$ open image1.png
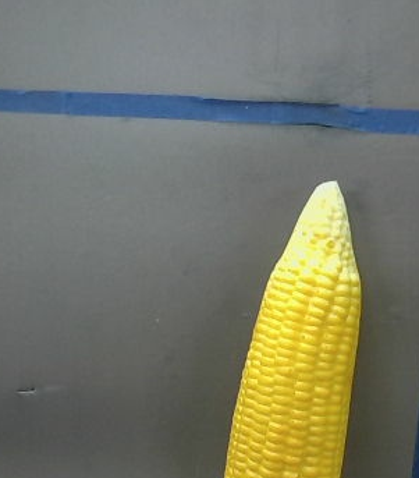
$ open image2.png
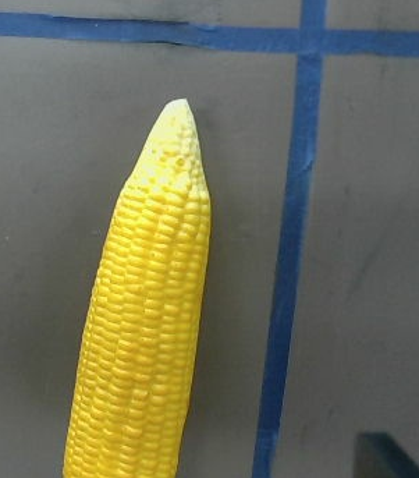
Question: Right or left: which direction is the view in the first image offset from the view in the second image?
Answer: left

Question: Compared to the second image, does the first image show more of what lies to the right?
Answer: no

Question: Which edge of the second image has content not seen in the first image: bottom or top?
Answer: bottom

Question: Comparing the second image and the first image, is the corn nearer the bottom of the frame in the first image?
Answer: yes

